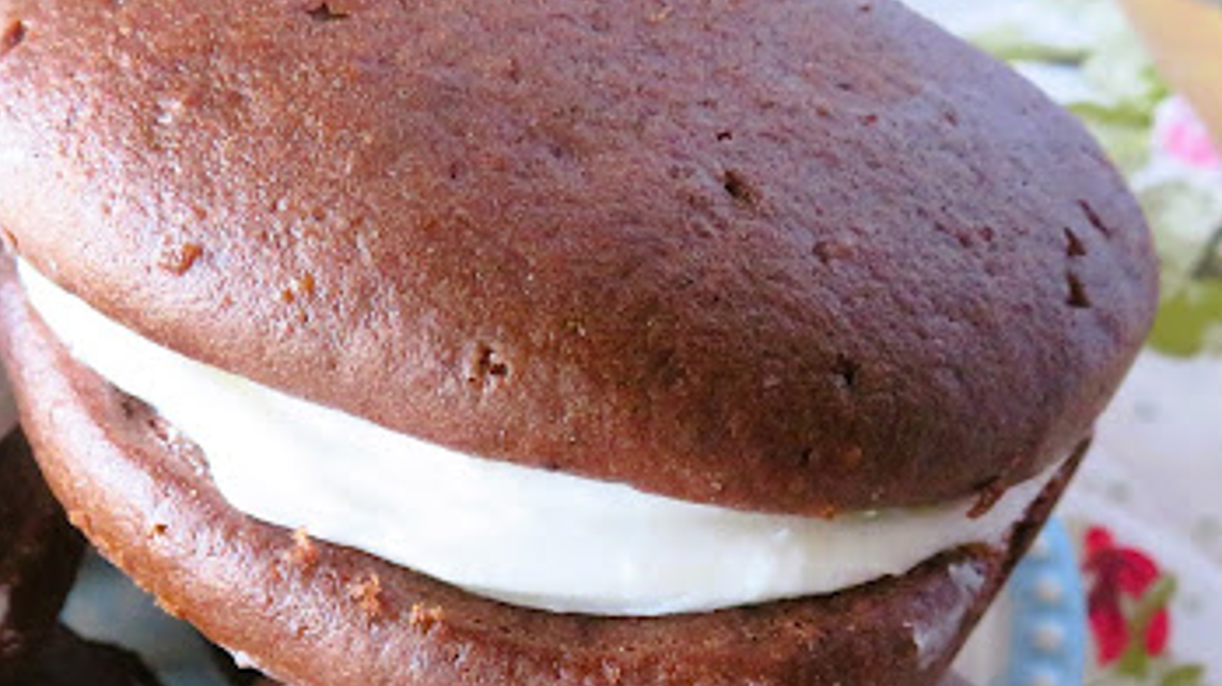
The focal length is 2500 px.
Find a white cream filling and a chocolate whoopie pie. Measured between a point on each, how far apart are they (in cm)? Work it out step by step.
White cream filling: at (505, 498), depth ~ 15.0 cm
Chocolate whoopie pie: at (540, 313), depth ~ 14.3 cm
Gap in the image plane ~ 1.0 cm
Depth gap = 15.0 - 14.3 = 0.7 cm
Total distance = sqrt(gap in the image plane**2 + depth gap**2) = sqrt(1.0**2 + 0.7**2) = 1.2 cm
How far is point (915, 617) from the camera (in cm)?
15.9
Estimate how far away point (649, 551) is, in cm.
15.2
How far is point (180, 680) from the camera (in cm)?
21.7
